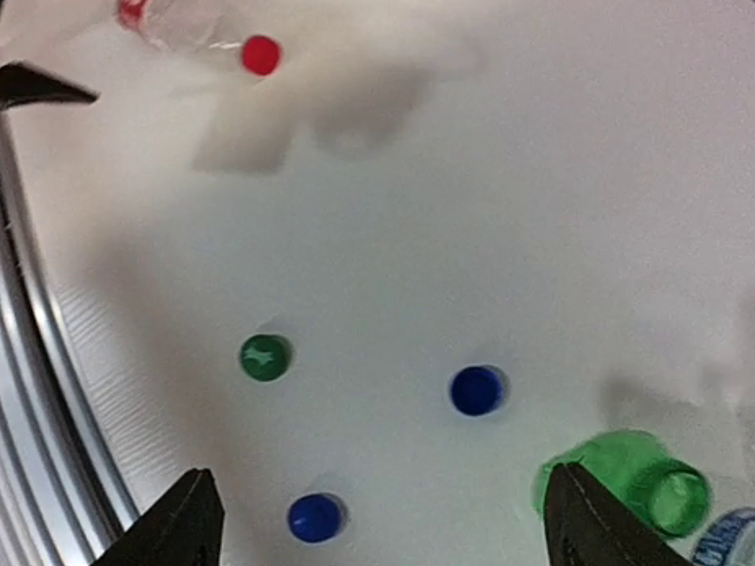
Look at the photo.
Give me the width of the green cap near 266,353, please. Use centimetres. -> 3.2 cm.
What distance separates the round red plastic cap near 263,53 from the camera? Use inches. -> 16.7 in.
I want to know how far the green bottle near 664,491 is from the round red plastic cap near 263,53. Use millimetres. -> 394 mm.
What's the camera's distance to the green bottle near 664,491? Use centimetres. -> 15.6 cm.
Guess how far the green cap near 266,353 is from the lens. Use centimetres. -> 33.8 cm.
